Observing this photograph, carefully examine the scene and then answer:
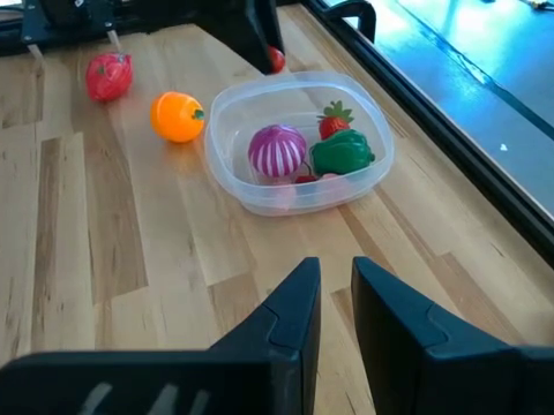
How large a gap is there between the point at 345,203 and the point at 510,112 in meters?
1.940

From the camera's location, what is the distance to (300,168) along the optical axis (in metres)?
0.379

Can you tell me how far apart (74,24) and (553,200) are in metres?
1.722

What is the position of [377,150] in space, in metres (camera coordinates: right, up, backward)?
(0.099, 0.056, -0.362)

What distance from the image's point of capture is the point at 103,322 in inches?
11.73

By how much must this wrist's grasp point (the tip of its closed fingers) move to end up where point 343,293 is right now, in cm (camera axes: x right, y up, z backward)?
(3.5, -5.0, -19.1)

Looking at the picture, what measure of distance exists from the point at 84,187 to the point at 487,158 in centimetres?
40.3

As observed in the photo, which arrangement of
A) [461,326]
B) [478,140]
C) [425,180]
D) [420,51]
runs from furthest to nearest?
[420,51] → [478,140] → [425,180] → [461,326]

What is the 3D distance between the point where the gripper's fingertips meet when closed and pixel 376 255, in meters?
0.222

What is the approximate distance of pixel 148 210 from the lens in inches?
14.44

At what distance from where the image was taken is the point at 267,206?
338 mm

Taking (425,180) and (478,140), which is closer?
(425,180)

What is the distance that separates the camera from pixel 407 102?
435 mm

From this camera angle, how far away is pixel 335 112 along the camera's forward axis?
38.5 centimetres

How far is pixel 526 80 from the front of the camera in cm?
201.0

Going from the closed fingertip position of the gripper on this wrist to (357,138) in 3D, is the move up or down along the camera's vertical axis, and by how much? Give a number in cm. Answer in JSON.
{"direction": "up", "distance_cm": 8.4}

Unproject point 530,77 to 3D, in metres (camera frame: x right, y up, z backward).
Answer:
(1.442, 0.740, -2.023)

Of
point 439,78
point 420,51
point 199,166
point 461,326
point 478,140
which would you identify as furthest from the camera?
point 420,51

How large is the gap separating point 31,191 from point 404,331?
0.422 m

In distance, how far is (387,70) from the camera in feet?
1.549

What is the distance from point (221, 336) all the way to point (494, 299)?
21.6 cm

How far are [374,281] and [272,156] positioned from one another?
273 mm

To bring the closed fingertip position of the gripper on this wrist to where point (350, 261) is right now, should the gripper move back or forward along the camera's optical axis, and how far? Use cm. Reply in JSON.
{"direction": "forward", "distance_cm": 20.9}

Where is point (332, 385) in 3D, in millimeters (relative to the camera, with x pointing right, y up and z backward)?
(39, -124, -257)

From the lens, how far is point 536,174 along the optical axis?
1568 millimetres

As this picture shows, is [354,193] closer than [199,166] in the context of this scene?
Yes

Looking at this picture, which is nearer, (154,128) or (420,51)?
(154,128)
